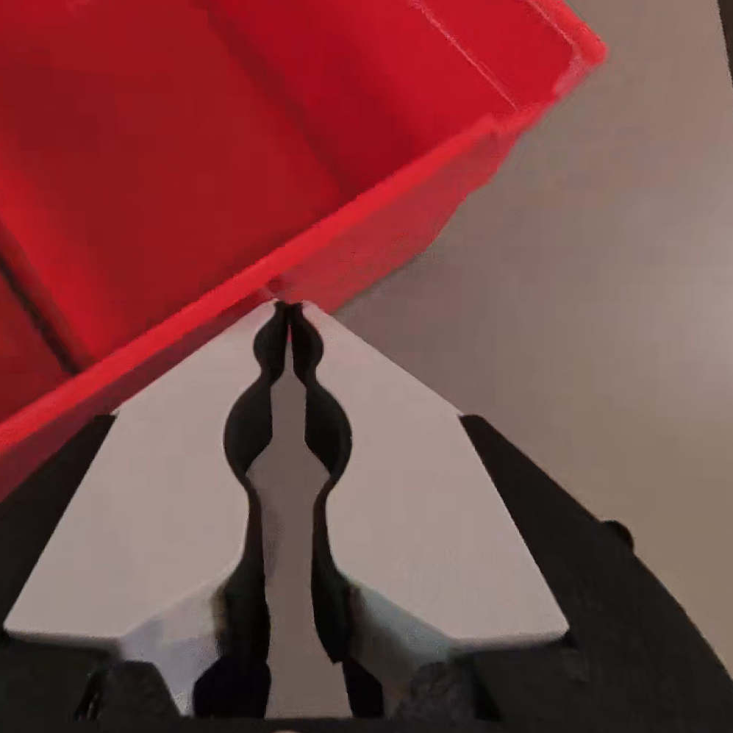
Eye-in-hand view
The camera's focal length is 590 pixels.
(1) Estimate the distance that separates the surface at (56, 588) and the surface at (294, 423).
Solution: 5.8 inches.
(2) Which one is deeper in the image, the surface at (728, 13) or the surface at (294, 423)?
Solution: The surface at (728, 13).
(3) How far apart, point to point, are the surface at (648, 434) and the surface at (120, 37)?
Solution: 10.4 inches.
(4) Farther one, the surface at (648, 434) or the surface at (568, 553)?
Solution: The surface at (648, 434).
